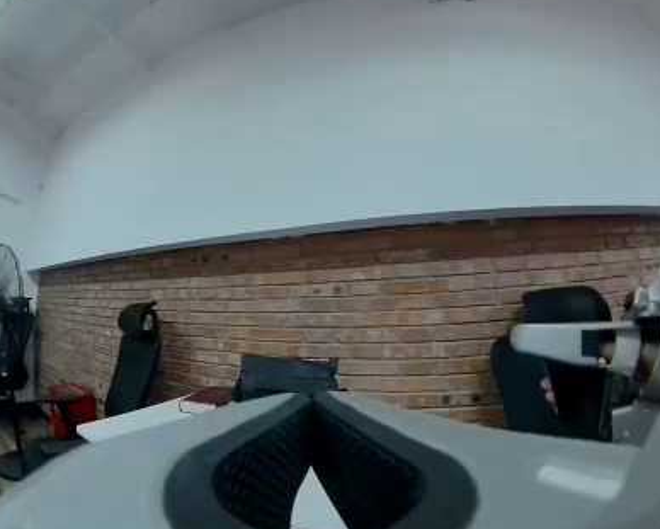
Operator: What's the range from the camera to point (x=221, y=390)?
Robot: about 92.1 cm
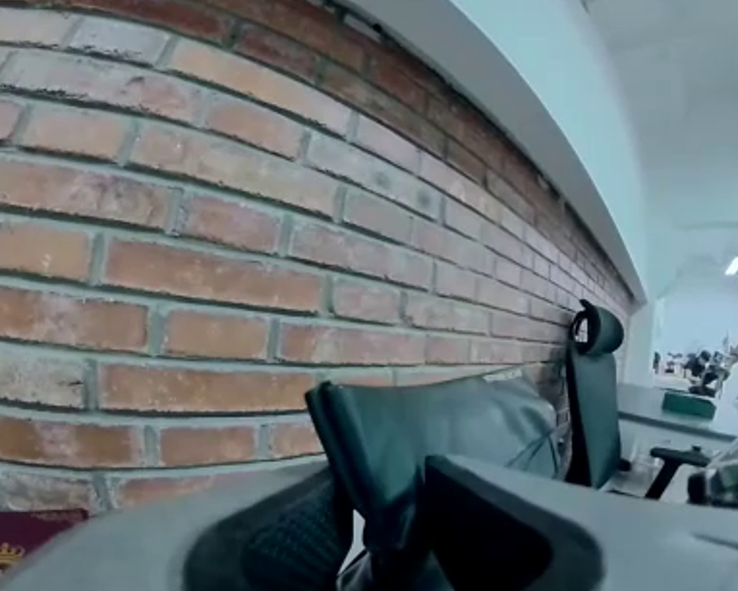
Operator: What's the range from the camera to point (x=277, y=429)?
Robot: about 31.3 cm
